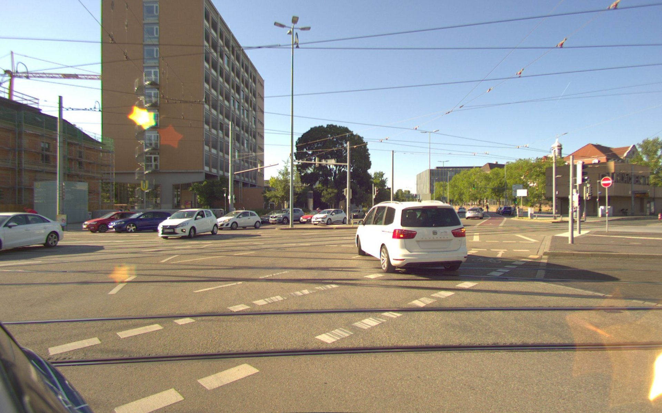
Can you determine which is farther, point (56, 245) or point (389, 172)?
point (389, 172)

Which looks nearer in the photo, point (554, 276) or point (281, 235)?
point (554, 276)

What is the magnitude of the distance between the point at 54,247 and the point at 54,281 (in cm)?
903

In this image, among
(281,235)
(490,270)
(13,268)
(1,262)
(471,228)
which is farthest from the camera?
(281,235)

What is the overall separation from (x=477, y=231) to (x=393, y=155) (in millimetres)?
28555

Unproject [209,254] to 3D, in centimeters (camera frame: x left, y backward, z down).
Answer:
(404, -1190, 166)

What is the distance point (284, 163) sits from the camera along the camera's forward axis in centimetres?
4392

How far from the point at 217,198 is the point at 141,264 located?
48789 millimetres

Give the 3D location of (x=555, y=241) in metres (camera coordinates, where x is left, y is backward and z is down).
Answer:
(-10.14, -15.21, 1.56)

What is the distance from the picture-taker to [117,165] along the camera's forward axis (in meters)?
59.5

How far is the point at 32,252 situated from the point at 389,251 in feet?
43.9

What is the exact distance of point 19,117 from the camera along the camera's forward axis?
37227mm

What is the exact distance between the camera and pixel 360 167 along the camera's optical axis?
2776 inches

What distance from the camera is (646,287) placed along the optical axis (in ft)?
21.9

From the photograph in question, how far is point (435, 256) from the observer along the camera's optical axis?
7.05m

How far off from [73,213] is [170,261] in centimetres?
3281

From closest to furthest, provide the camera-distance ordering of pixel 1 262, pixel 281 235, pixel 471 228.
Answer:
pixel 471 228 < pixel 1 262 < pixel 281 235

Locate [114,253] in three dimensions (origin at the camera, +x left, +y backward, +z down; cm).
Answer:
(752, -1227, 166)

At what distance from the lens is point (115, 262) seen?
393 inches

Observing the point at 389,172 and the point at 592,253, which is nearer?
the point at 592,253

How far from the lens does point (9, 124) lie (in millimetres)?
37095

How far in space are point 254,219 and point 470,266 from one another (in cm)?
2225

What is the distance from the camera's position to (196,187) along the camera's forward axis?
55820 mm
